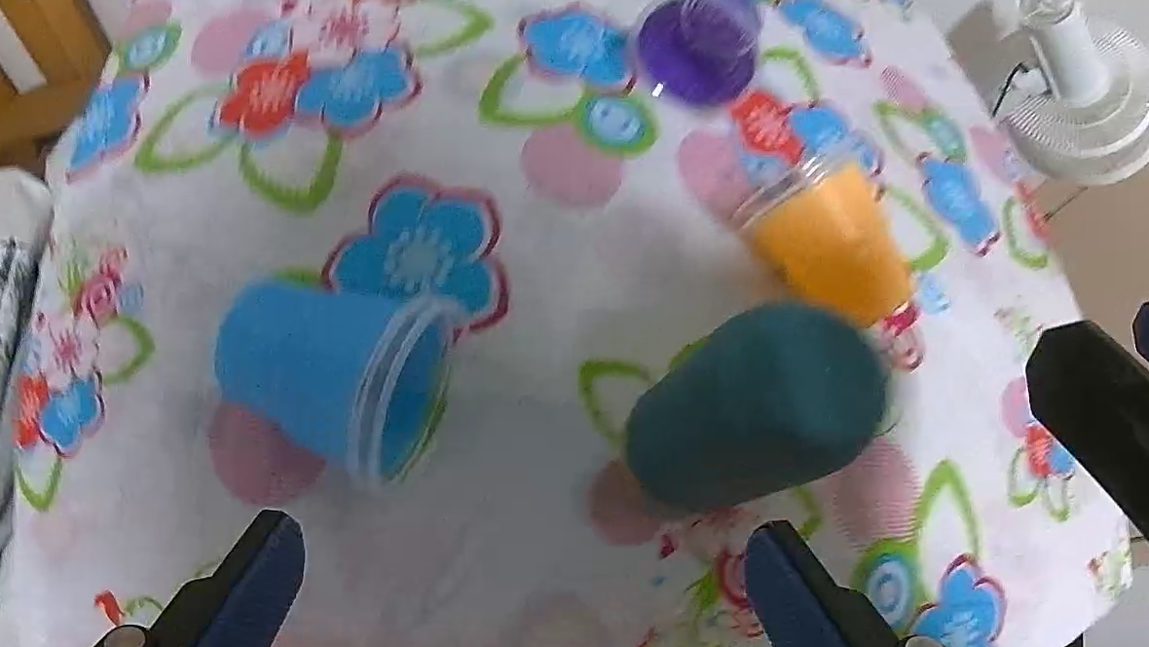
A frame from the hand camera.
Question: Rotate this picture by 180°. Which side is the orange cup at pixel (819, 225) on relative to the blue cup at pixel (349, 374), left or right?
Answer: left

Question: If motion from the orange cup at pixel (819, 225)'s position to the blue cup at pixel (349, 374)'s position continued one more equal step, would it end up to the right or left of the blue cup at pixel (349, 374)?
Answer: left

